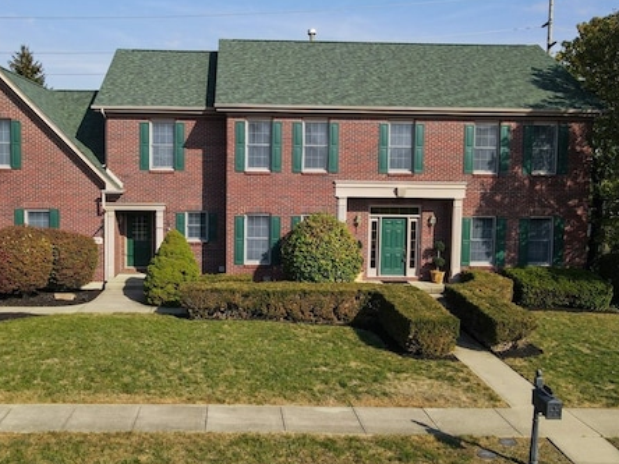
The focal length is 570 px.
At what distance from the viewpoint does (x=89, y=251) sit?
18788 millimetres

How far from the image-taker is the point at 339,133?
20657mm

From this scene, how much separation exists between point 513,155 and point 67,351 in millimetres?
16500

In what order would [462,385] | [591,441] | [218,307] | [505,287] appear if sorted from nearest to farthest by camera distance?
[591,441] → [462,385] → [218,307] → [505,287]

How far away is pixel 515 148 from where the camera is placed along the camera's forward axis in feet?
70.2

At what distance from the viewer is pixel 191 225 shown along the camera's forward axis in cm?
2148

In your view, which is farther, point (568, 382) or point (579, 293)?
point (579, 293)

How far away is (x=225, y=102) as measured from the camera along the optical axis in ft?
65.3

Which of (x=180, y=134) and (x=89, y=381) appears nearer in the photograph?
(x=89, y=381)

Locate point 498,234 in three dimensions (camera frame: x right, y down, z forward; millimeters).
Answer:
(6759, 95, 21480)

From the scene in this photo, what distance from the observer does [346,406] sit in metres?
10.5

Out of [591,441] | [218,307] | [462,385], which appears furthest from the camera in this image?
[218,307]

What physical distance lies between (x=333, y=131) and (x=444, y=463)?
13967mm

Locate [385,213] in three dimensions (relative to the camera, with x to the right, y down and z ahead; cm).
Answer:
(273, -67, 2134)

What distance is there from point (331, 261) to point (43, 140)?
11121 millimetres

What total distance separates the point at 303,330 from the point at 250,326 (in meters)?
1.37

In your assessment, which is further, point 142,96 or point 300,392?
point 142,96

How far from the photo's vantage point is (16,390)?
1020 centimetres

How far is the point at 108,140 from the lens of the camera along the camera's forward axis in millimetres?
20793

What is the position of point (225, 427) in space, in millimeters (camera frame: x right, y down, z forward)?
(-1373, 3158, 9228)

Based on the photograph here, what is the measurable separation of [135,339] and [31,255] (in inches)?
244

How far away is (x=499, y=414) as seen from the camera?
34.8 feet

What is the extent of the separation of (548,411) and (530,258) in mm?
14731
